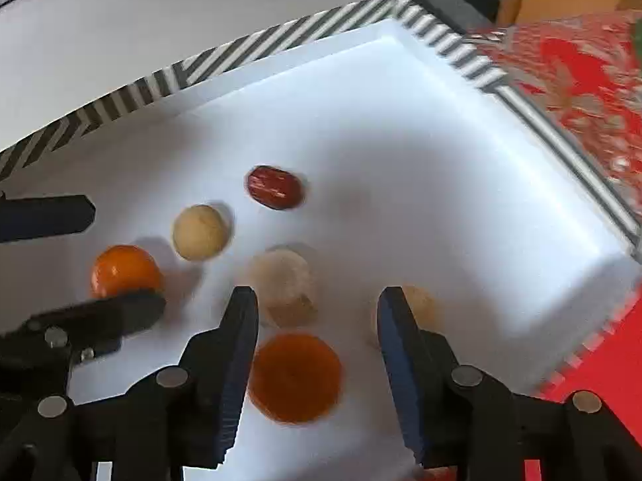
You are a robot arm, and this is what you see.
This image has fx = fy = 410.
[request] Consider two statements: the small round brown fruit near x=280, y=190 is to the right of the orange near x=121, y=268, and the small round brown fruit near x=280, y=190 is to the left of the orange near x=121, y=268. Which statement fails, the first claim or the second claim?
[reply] The second claim
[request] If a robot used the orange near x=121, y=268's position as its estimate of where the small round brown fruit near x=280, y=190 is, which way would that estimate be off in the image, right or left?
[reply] Left
